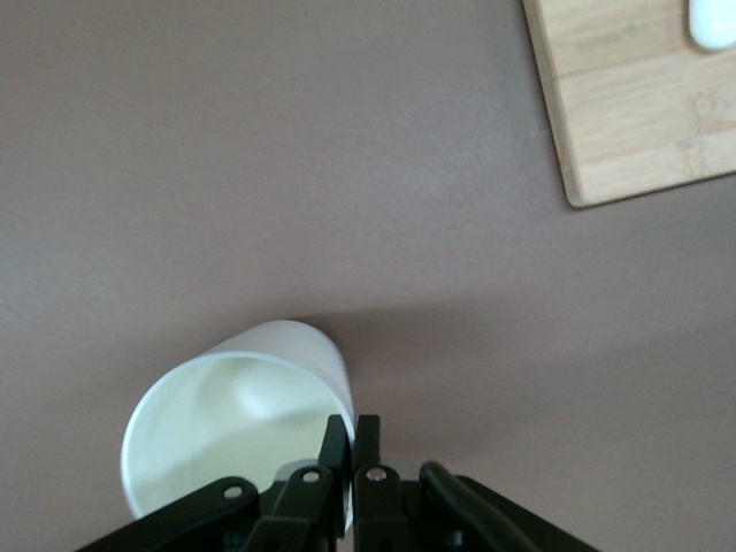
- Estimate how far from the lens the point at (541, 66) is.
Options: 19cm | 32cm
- 19cm
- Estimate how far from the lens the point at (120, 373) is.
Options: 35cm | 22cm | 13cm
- 22cm
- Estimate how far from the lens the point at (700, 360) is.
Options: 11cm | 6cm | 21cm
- 21cm
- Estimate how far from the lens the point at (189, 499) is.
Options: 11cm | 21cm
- 11cm
